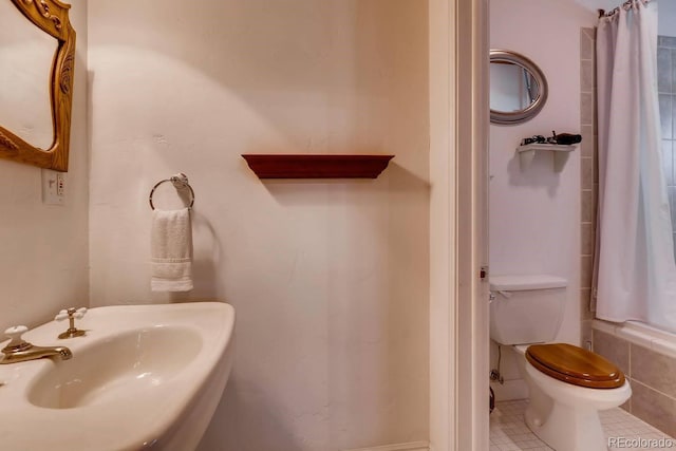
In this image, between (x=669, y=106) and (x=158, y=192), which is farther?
(x=669, y=106)

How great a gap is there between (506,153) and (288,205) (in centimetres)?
129

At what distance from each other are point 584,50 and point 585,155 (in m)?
0.62

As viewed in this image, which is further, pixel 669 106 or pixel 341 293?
pixel 669 106

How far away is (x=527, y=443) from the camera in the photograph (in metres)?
1.40

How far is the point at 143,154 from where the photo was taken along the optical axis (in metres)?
1.07

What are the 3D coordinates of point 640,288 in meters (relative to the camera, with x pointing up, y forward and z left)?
(-0.35, 1.64, -1.67)

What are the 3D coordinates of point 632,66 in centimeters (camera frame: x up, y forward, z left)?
(87, 161, -160)

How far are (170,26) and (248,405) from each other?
56.0 inches

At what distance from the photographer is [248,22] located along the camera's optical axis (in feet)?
3.66

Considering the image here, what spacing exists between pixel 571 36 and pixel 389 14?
1299 millimetres

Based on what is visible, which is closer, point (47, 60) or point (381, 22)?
point (47, 60)

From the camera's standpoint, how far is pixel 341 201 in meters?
1.16

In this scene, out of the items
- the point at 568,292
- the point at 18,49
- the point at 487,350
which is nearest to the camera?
the point at 18,49

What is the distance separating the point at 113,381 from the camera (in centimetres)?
80

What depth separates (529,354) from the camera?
142 centimetres

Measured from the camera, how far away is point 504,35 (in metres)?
1.66

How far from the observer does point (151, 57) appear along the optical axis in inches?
41.9

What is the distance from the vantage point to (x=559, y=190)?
5.65ft

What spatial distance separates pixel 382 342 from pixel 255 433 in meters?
0.59

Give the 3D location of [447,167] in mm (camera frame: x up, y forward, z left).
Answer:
(208, 1062, -391)

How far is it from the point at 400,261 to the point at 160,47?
1199 mm

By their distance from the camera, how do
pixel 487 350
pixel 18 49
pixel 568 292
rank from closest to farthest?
pixel 18 49
pixel 487 350
pixel 568 292
